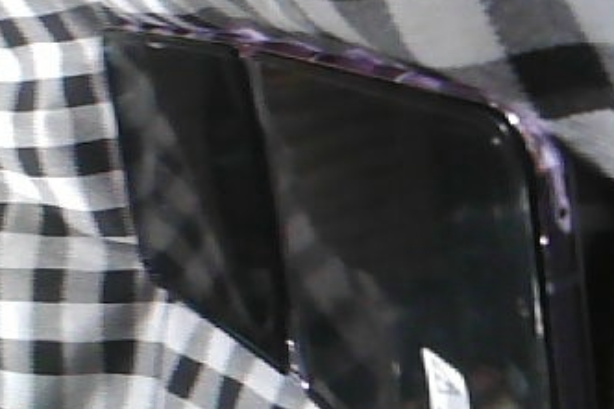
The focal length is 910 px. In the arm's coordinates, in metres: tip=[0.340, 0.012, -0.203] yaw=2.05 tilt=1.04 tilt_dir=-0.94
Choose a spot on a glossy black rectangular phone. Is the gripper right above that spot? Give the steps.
Glossy black rectangular phone: pixel (415, 272)
Going straight down, the gripper lands at: (285, 303)
Gap right in the picture: about 0.003 m
Gap up in the picture: about -0.001 m
Picture right, in the arm's axes = (cos(yaw), sin(yaw)) = (cos(2.05), sin(2.05)) = (-0.461, 0.887)
Picture up, in the arm's axes = (-sin(yaw), cos(yaw)) = (-0.887, -0.461)
Move = gap right * picture right + gap up * picture up = 0.003 * (-0.461, 0.887) + (-0.001) * (-0.887, -0.461) = (0.000, 0.003) m
Target = tip + move = (0.340, 0.012) + (0.000, 0.003) = (0.340, 0.015) m
Distance to move = sqrt(0.000^2 + 0.003^2) = 0.003 m
Lined up (within 0.02 m)? 0.003 < 0.02, so yes
